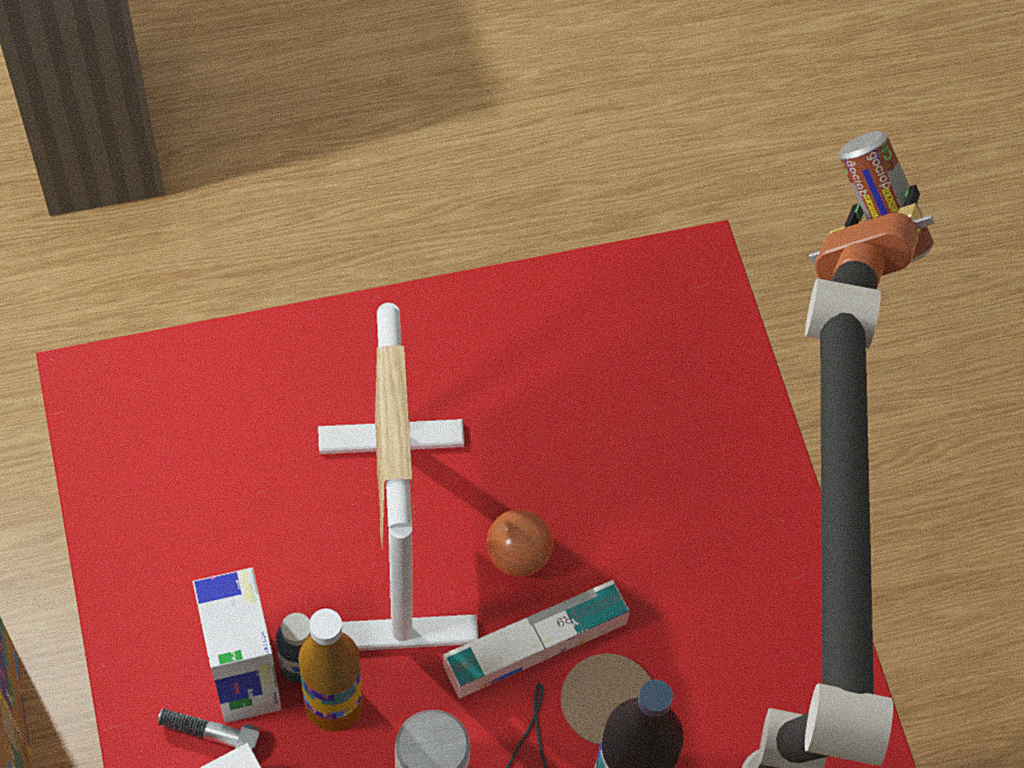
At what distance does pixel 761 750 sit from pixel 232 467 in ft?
2.200

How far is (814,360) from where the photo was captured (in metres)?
3.413

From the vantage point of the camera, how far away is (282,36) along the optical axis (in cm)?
366.8

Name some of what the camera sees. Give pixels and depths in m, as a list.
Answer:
- box [238, 645]: 2.050 m
- coaster [599, 692]: 2.216 m

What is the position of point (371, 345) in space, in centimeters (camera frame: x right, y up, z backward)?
(-16.0, 4.4, -240.2)

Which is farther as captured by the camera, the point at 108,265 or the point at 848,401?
the point at 108,265

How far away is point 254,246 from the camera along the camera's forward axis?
3469mm

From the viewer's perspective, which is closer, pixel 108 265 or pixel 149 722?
pixel 149 722

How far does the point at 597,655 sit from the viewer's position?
2.235m

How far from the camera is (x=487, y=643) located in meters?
2.201

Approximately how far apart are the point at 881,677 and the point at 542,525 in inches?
15.55

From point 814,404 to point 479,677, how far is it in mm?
1328

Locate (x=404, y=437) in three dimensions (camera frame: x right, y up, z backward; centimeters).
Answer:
(-10.3, -5.1, -201.9)

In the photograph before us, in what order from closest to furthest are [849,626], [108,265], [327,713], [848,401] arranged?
[849,626] → [848,401] → [327,713] → [108,265]

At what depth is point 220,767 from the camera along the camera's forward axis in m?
2.087

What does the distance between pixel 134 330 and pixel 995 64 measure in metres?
1.563

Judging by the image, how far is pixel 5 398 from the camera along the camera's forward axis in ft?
10.898

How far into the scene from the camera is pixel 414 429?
7.681ft
